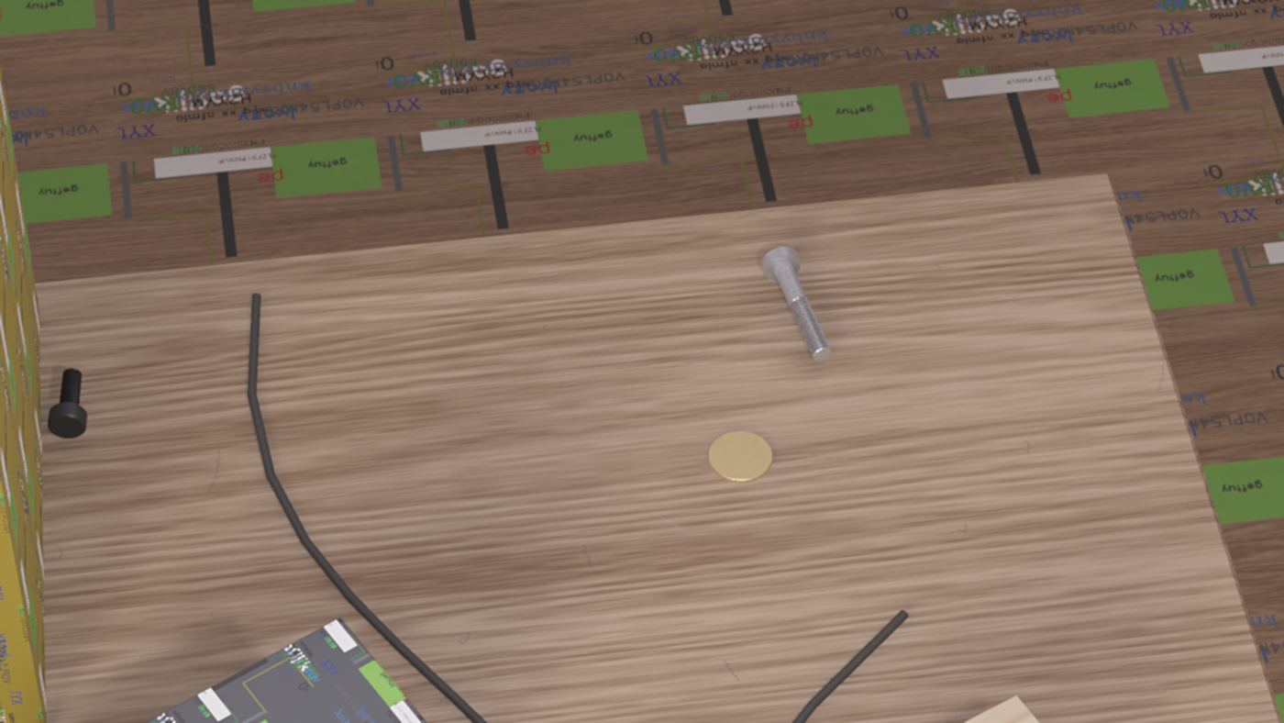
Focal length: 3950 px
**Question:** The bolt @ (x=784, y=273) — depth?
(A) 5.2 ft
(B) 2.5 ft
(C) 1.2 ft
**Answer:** A

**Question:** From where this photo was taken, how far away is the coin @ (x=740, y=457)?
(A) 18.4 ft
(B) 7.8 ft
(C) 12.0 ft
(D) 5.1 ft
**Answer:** D

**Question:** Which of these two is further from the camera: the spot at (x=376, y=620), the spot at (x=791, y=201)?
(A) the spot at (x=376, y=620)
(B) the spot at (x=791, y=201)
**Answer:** B

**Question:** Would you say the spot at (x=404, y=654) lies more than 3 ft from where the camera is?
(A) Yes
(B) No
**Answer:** A

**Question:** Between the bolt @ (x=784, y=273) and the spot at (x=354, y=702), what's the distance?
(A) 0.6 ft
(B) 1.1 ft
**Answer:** B

